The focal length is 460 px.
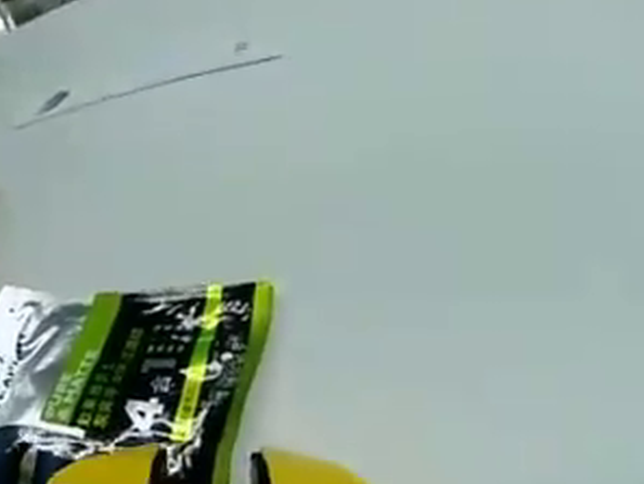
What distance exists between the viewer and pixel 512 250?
7.43 inches

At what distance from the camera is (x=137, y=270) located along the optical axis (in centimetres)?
22.0

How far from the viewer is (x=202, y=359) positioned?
17.6 centimetres

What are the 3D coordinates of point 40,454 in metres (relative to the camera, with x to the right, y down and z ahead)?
(-0.113, 0.092, 0.151)

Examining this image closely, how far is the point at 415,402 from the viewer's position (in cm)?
15.4

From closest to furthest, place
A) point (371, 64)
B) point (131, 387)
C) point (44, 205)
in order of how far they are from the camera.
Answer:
point (131, 387)
point (44, 205)
point (371, 64)

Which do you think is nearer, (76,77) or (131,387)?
(131,387)

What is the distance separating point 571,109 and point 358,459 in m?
0.230

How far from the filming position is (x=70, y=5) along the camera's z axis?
0.839 m

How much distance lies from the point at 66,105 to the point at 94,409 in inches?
13.88

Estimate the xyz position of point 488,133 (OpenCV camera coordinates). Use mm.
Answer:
(96, -59, 242)

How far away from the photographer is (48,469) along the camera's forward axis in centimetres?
14.6

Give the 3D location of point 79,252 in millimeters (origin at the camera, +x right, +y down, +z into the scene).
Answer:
(-138, 7, 237)

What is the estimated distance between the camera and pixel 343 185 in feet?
0.771

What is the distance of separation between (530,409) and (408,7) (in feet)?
1.173

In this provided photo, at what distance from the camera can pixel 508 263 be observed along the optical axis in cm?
18.5

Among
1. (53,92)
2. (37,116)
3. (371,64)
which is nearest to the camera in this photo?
(371,64)

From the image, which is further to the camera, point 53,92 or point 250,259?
point 53,92

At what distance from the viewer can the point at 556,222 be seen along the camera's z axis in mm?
194

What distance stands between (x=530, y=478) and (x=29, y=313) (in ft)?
0.814

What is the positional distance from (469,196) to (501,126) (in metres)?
0.061

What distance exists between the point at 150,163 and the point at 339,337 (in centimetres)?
18.3

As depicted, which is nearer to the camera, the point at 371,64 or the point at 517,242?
the point at 517,242
